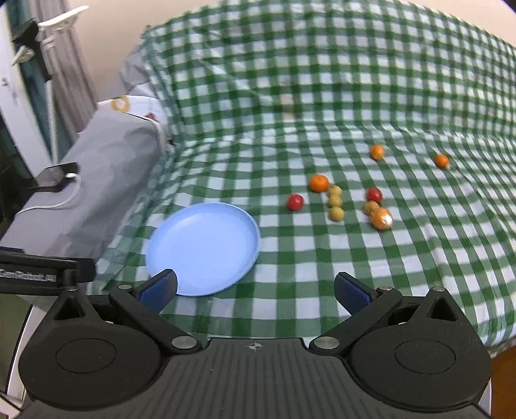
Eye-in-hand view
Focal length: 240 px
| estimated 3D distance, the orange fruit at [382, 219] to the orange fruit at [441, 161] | 12.1 in |
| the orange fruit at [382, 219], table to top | 1.0 in |
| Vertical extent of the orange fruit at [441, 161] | 1.0 in |
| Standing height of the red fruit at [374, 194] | 0.7 in |
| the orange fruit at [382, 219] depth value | 15.0 in |
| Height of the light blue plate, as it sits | 0.8 in |
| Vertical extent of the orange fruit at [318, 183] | 0.8 in |
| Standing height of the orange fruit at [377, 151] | 1.0 in |
